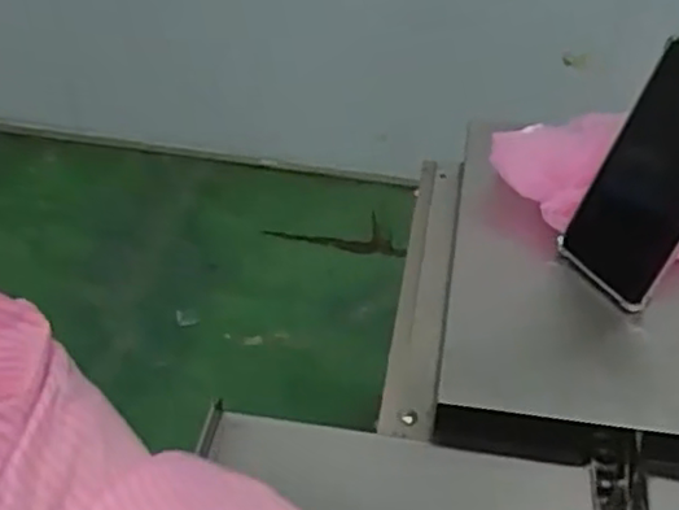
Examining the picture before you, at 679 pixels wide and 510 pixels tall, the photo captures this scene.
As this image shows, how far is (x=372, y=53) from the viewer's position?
5.170ft

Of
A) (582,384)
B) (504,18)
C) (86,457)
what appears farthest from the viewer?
(504,18)

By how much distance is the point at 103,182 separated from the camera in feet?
6.19

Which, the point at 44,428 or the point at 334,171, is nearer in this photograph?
the point at 44,428

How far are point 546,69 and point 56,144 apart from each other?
44.06 inches

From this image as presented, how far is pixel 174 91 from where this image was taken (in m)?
1.66

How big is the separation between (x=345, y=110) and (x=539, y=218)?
1140 millimetres

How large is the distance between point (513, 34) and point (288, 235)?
63.0 cm

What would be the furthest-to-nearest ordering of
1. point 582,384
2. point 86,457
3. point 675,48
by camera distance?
point 582,384, point 675,48, point 86,457

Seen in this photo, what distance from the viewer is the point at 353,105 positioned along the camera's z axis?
170.5 centimetres

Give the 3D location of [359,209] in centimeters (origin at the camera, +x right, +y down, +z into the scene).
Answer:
(4.5, -10.1, 183.9)

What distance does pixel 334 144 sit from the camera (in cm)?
181.2

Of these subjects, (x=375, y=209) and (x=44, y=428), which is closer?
(x=44, y=428)

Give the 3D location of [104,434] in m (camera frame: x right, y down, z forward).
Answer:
(-0.100, 0.076, 0.364)

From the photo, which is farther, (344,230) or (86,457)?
(344,230)

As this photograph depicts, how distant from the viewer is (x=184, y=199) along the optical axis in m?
1.73

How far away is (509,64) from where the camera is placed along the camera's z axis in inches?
64.42

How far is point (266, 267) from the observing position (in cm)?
173.5

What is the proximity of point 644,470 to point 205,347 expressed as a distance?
3.834 feet

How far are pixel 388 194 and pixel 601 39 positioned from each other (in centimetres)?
57.5

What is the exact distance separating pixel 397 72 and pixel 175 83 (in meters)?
0.43

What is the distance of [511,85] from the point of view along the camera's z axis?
168.2cm

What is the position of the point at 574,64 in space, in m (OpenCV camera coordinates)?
(0.469, -0.380, 1.621)
